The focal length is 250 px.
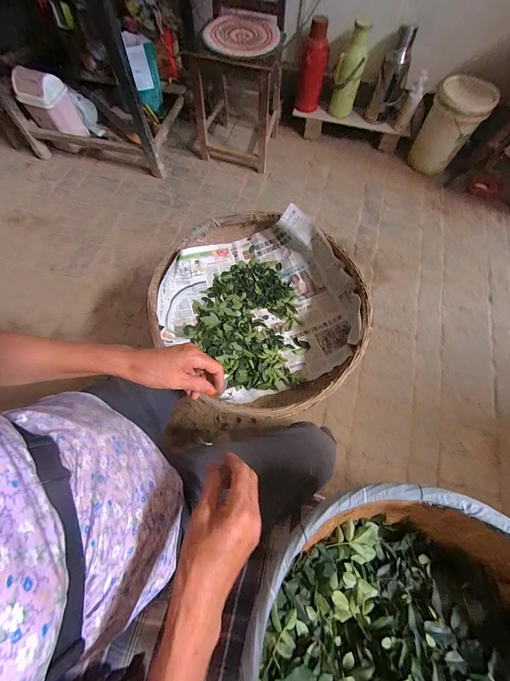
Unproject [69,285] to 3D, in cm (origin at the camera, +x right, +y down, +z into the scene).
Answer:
(-97.8, -29.1, 130.0)

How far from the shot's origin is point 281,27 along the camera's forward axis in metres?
1.201

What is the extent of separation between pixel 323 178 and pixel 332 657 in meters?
1.919

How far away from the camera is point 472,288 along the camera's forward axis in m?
1.286

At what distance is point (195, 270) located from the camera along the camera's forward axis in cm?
78.4

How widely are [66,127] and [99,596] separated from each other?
195.3cm

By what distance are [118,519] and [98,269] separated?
1.385 m

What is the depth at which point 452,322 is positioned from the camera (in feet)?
4.089

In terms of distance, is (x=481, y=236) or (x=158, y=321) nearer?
(x=158, y=321)

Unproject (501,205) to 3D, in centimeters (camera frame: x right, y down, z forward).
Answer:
(150.5, -82.0, 151.1)

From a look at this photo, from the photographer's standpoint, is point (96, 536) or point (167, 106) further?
point (167, 106)

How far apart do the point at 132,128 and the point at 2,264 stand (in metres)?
1.055

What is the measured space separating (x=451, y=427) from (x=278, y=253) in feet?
3.364

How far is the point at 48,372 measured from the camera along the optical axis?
0.304 meters

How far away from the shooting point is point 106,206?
1.411 m

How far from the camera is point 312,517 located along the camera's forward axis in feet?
0.975

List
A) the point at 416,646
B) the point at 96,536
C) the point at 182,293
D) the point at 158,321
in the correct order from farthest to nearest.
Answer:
the point at 182,293, the point at 158,321, the point at 416,646, the point at 96,536

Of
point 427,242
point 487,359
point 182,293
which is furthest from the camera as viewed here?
point 427,242

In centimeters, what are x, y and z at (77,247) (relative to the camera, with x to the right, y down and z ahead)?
(-98.1, -51.1, 135.6)

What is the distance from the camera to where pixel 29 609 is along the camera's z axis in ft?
0.557

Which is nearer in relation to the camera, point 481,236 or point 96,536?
point 96,536

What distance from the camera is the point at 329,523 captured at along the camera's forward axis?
379 mm

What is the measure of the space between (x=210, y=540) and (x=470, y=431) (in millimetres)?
1266
